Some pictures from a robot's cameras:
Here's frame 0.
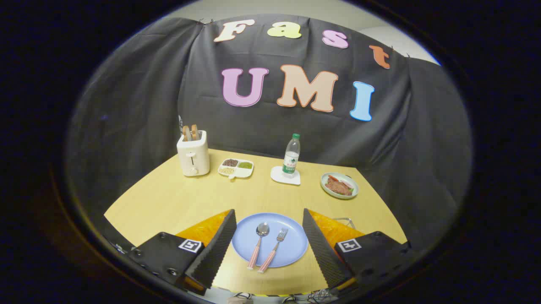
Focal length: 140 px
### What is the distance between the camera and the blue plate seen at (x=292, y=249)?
approx. 26.2 cm

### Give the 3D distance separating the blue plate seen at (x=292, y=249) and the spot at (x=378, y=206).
approx. 46.7 cm

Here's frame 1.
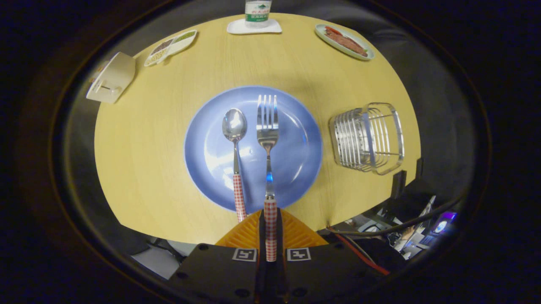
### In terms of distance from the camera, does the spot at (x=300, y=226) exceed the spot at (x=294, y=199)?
no

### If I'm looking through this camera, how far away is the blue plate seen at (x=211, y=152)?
approx. 18.7 cm

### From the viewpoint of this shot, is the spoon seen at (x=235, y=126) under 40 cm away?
yes

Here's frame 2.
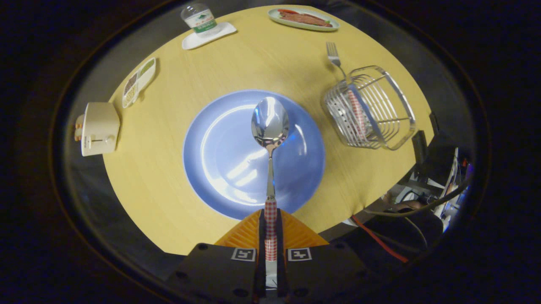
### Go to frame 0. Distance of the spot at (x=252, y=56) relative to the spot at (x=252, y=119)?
approx. 43.4 cm

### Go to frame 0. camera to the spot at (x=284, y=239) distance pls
approx. 28.9 cm

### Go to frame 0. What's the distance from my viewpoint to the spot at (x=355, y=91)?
approx. 61.7 cm

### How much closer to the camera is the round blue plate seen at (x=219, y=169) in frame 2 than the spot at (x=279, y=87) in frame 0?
45.5 cm

